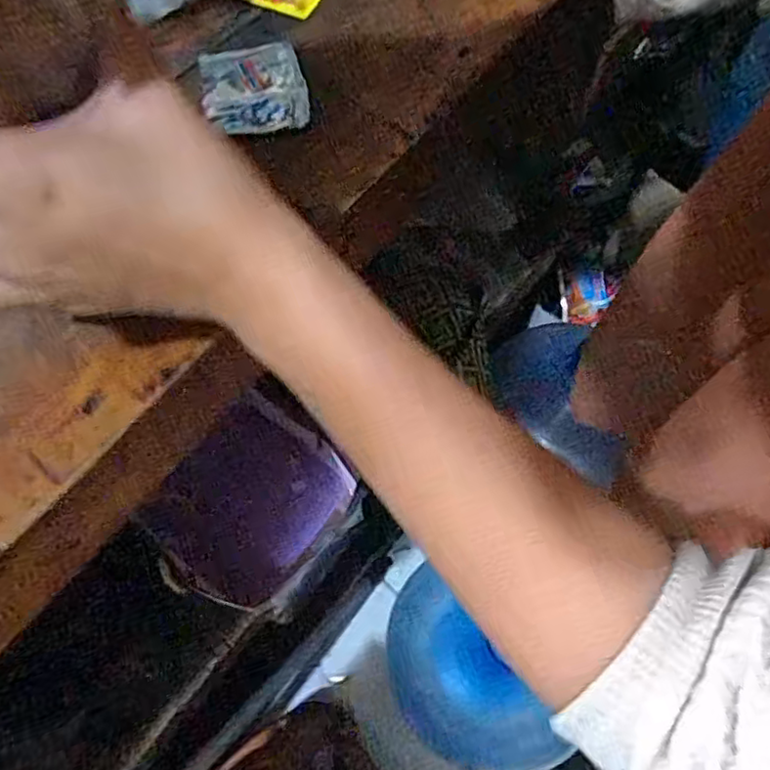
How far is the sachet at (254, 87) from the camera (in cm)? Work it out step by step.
Edges: (200, 87), (308, 87)
Physical span ≈ 6.3 cm
Apparent span = 308 - 200 = 108 px
Focal length ≈ 630 px
Depth = focal length · physical span / apparent span = 630 · 6.3 / 108 = 36.8 cm
